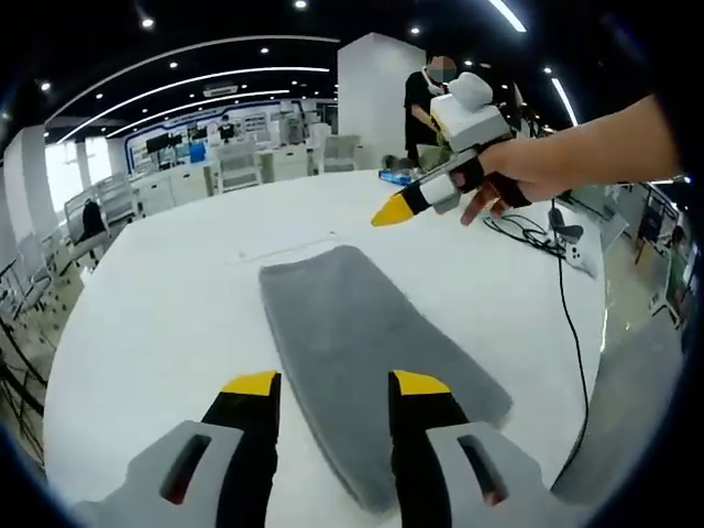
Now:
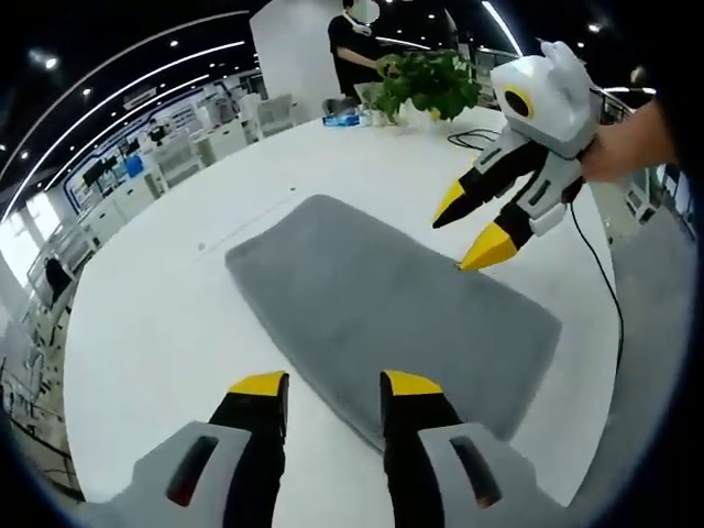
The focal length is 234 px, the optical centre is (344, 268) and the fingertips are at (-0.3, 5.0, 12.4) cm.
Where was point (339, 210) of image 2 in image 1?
[364, 266]
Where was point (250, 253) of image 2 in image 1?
[281, 276]
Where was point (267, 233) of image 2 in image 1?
[299, 264]
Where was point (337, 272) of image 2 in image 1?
[346, 315]
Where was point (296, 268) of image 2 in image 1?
[316, 303]
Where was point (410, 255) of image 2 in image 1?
[409, 319]
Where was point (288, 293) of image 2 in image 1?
[302, 319]
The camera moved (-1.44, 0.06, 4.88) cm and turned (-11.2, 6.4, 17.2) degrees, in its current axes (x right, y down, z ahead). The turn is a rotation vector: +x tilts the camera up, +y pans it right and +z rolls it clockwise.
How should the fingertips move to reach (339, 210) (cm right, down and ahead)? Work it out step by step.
In image 1: (364, 266)
Lens distortion: small
Without the rotation = (364, 266) rotated by (11.2, -6.4, -17.2) degrees = (330, 218)
Shift in x = 330 - 339 = -9 px, too small to triangulate
Depth by eye ≈ 31.3 cm
Right of the camera = (x - centre x) · depth / focal length = (339 - 344) · 31.3 / 234 = -0.7 cm
Down from the camera = (y - centre y) · depth / focal length = (210 - 268) · 31.3 / 234 = -7.8 cm
From the fingertips = (right, down, depth) - fingertips = (-0.7, -7.8, 31.3) - (-0.3, 5.0, 12.4) = (-0.4, -12.8, 18.9) cm
Is that point where the fingertips would close? no
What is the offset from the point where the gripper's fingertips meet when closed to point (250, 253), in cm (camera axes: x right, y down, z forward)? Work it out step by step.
In image 1: (281, 276)
Lens distortion: small
Without the rotation = (281, 276) rotated by (11.2, -6.4, -17.2) degrees = (250, 253)
Shift in x = 250 - 250 = 0 px, too small to triangulate
Depth by eye ≈ 27.9 cm
Right of the camera ≈ -11.9 cm
Down from the camera ≈ -1.9 cm
From the fingertips = (right, down, depth) - fingertips = (-11.9, -1.9, 27.9) - (-0.3, 5.0, 12.4) = (-11.6, -6.9, 15.5) cm
Is that point where the fingertips would close? no
